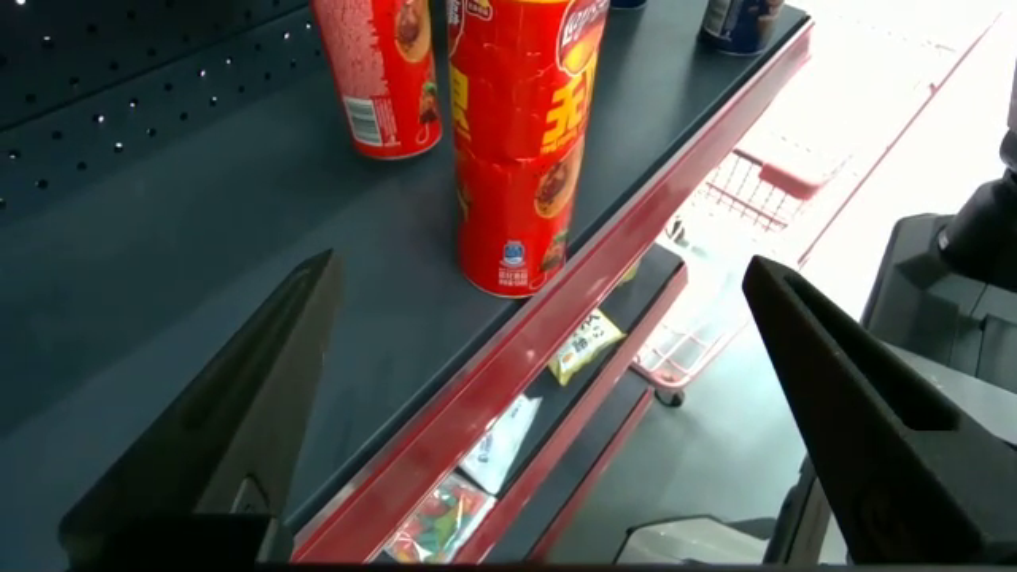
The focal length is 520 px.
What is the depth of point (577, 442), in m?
1.089
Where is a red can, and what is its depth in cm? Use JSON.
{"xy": [375, 30], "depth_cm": 28.7}
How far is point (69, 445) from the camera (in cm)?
24.8
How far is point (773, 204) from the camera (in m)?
0.793
